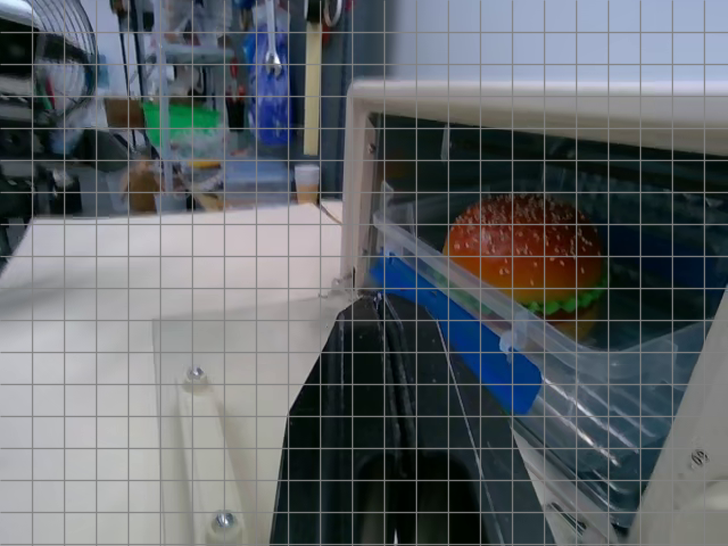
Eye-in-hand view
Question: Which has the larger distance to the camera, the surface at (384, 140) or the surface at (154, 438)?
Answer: The surface at (384, 140)

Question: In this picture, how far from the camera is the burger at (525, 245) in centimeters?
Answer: 25.4 cm

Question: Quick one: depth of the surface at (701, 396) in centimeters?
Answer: 14.0 cm

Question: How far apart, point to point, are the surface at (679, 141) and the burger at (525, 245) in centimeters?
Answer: 11.1 cm

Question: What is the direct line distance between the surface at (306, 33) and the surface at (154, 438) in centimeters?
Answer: 99.0 cm

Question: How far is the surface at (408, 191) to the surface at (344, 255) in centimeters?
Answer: 7.0 cm

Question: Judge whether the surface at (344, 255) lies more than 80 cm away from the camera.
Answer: No

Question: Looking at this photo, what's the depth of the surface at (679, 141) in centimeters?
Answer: 14.7 cm

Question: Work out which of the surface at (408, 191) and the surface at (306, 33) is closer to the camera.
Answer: The surface at (408, 191)

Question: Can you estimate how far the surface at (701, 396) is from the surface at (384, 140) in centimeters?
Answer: 24.3 cm

